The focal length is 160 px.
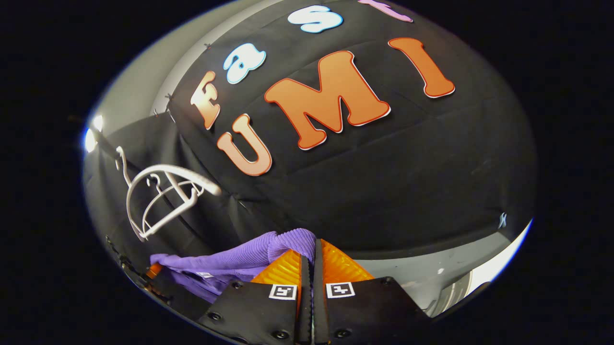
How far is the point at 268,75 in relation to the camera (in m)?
0.494

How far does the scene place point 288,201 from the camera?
0.851 m

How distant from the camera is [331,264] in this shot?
94mm

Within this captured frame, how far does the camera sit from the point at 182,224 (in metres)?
0.720

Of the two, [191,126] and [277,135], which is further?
[191,126]

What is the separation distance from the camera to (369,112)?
1.550 ft

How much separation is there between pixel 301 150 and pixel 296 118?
0.157m

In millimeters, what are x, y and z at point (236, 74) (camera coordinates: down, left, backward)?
(-556, 345, -521)

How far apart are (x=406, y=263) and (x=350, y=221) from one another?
808 millimetres

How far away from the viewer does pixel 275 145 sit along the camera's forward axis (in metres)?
0.665

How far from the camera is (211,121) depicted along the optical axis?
2.267 feet

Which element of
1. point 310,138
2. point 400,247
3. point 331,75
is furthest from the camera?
point 400,247

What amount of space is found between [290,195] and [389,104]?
0.676 metres

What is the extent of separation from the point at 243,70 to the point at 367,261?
1.740 m

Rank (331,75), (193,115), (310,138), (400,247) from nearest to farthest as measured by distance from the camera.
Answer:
1. (331,75)
2. (310,138)
3. (193,115)
4. (400,247)

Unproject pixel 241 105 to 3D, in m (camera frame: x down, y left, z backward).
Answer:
(-0.375, 0.314, -0.595)

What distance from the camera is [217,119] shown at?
0.673 m

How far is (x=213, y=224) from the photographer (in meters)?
0.837

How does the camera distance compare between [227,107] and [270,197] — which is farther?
[270,197]

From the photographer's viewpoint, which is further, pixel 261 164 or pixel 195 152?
pixel 195 152

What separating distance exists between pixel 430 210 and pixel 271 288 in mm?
860

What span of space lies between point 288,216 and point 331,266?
91.0 centimetres

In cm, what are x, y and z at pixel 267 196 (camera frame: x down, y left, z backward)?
(13.8, 24.3, -89.5)
